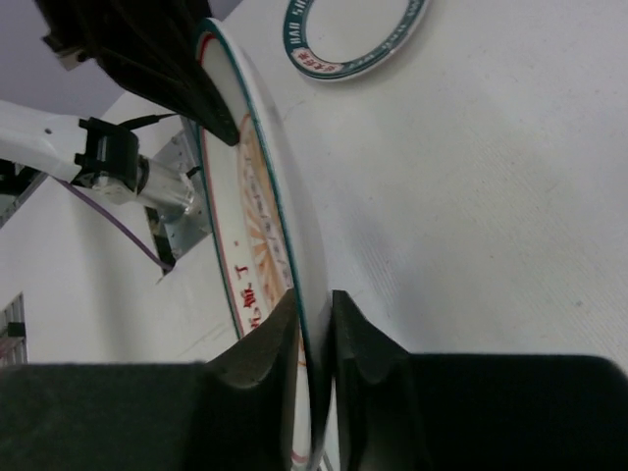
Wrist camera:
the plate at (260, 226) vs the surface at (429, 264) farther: the surface at (429, 264)
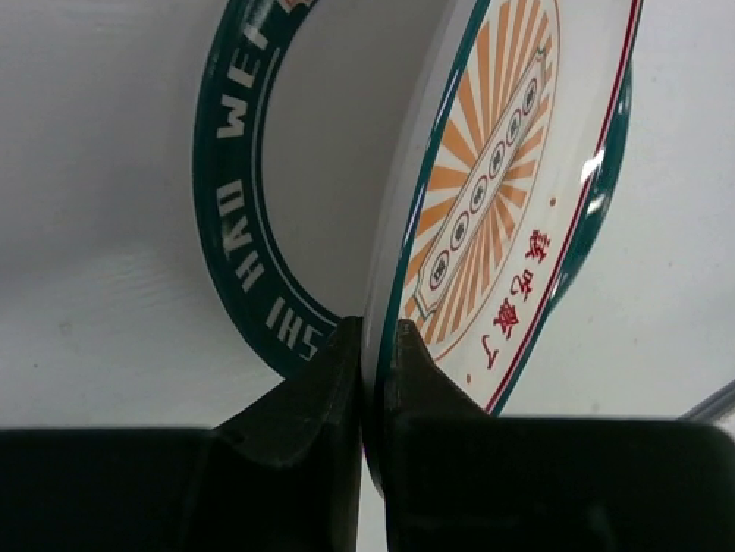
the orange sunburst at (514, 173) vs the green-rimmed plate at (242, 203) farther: the orange sunburst
